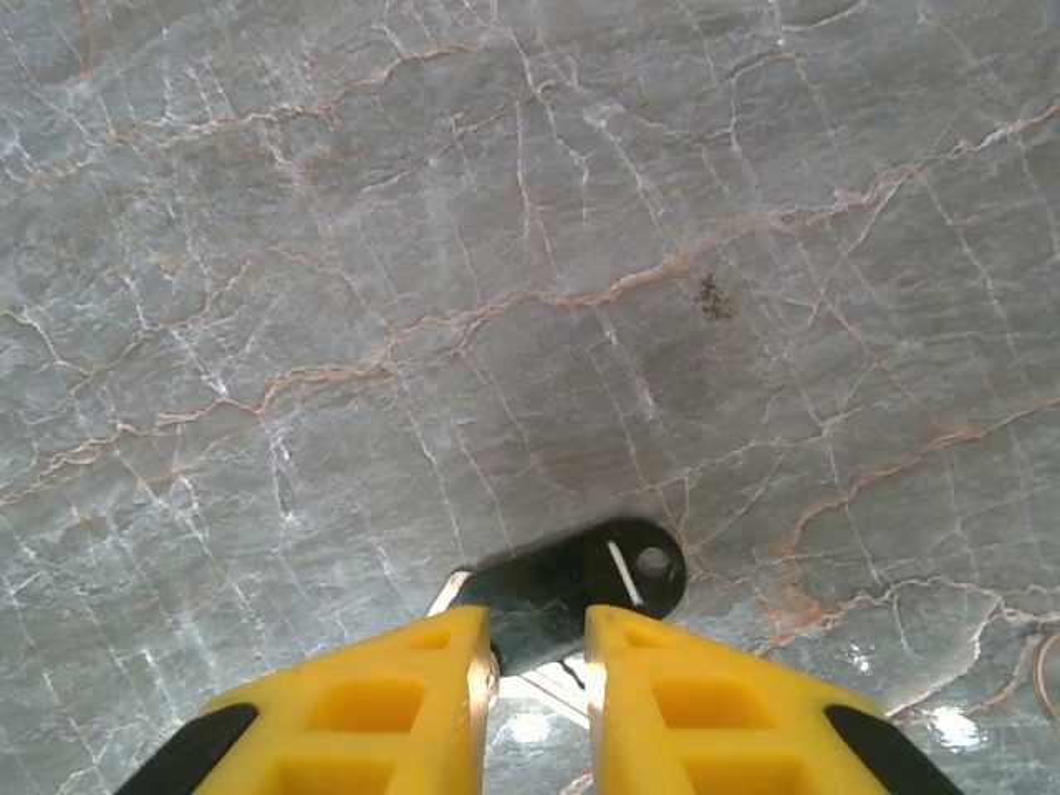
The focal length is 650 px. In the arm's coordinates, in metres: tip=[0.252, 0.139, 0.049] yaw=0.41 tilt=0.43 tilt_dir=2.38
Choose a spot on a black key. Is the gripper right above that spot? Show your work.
Black key: at (572, 580)
Spot straight below the gripper: (569, 562)
Error right in the picture: about 0.001 m
Error up in the picture: about -0.004 m
Picture right, in the arm's axes = (cos(yaw), sin(yaw)) = (cos(0.41), sin(0.41)) = (0.917, 0.399)
Picture up, in the arm's axes = (-sin(yaw), cos(yaw)) = (-0.399, 0.917)
Move = error right * picture right + error up * picture up = 0.001 * (0.917, 0.399) + (-0.004) * (-0.399, 0.917) = (0.003, -0.003) m
New position = tip + move = (0.252, 0.139) + (0.003, -0.003) = (0.255, 0.136) m
Distance to move = sqrt(0.003^2 + (-0.003)^2) = 0.004 m
Lined up (within 0.02 m)? 0.004 < 0.02, so yes
